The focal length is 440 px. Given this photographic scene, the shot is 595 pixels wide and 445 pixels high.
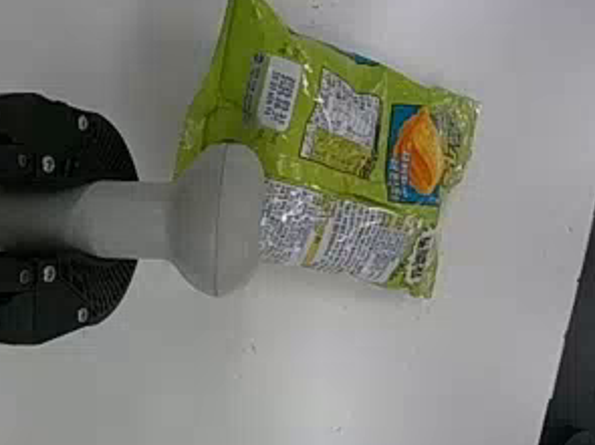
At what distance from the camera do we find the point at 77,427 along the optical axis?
27.4 cm

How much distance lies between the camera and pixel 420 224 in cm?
32.5

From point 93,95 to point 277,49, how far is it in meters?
0.11

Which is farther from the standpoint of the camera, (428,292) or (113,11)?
(428,292)

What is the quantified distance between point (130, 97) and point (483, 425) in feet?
1.50

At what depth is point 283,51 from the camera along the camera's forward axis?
25.3 cm

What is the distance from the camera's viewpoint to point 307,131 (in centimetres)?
26.7

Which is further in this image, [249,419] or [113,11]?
[249,419]

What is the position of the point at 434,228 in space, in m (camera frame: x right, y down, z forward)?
(0.104, 0.005, 0.341)

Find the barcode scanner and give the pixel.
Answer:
(216, 218)

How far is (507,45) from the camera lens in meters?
0.41

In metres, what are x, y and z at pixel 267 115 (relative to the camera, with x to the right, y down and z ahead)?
(-0.018, -0.063, 0.256)

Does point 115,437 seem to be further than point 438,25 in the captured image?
No

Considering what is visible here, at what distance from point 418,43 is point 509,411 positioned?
38.9 centimetres

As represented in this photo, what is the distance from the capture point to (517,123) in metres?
0.43

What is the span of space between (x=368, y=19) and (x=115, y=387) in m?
0.32

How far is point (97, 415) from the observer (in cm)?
27.9

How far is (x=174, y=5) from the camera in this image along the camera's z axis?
0.864 feet
